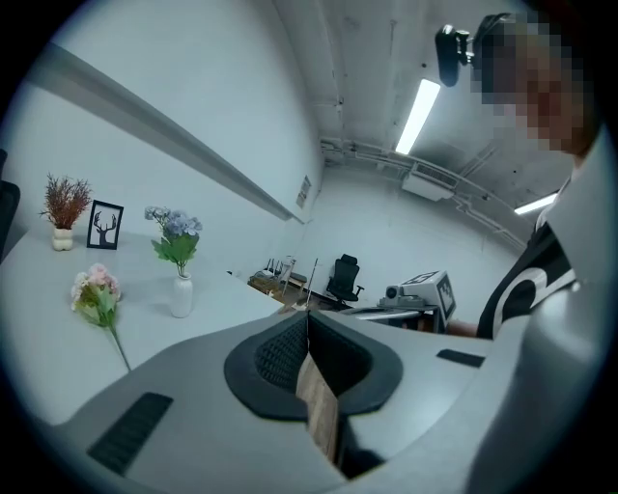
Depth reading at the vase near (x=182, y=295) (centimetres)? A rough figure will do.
Roughly 31 centimetres

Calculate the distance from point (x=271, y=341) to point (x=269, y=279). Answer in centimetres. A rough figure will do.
Roughly 225 centimetres

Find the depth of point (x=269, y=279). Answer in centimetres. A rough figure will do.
Roughly 219 centimetres

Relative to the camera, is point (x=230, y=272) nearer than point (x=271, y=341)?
No

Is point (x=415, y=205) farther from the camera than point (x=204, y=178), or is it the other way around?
Point (x=415, y=205)

